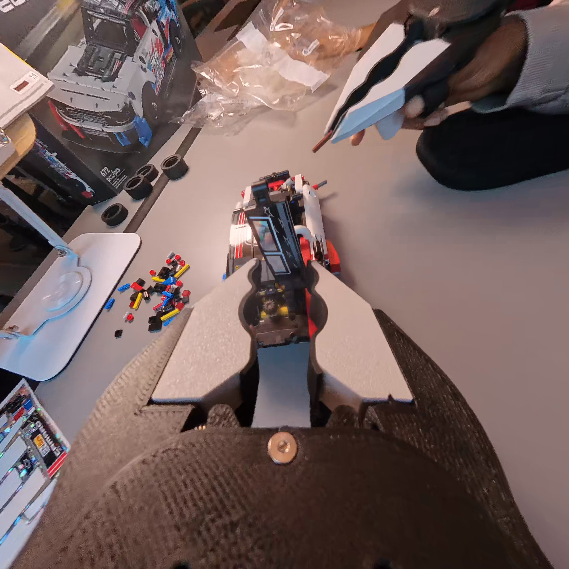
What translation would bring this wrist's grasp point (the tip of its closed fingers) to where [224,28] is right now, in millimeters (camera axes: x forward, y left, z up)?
(570, 181, 759)

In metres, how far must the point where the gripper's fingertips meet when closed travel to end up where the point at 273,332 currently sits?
0.06

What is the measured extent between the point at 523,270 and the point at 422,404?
0.766ft

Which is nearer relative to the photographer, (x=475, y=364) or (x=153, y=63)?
(x=475, y=364)

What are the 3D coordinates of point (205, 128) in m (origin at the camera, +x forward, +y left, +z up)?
(0.507, 0.167, 0.331)

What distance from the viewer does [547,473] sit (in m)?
0.15

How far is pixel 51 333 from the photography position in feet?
1.05

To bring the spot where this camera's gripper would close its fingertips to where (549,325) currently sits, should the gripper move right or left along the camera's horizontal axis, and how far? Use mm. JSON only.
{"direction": "right", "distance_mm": 207}

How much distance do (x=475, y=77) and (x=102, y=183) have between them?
56.0cm

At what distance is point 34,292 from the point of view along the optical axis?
0.37 metres

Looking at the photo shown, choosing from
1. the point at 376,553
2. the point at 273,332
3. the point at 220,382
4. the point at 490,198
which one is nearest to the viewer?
the point at 376,553

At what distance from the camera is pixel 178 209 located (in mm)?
392

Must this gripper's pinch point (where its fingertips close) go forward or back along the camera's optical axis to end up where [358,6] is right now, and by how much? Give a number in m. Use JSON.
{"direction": "forward", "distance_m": 0.391}

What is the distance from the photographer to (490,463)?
5.2cm

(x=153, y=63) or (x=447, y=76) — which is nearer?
(x=447, y=76)

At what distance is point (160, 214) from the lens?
15.74 inches

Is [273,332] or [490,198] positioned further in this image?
[490,198]

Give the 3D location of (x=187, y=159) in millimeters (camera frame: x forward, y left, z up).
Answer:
(464, 189, 242)

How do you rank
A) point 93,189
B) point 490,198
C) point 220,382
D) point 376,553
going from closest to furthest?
point 376,553
point 220,382
point 490,198
point 93,189

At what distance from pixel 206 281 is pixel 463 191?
316 millimetres

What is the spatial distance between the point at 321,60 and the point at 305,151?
0.23 metres

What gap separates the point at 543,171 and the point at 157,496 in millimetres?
383

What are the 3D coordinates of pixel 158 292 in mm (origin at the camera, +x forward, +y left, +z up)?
(308, 163, -10)

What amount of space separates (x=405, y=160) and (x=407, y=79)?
133mm

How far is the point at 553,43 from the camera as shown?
0.20m

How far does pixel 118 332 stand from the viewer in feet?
0.96

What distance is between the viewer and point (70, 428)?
24.9cm
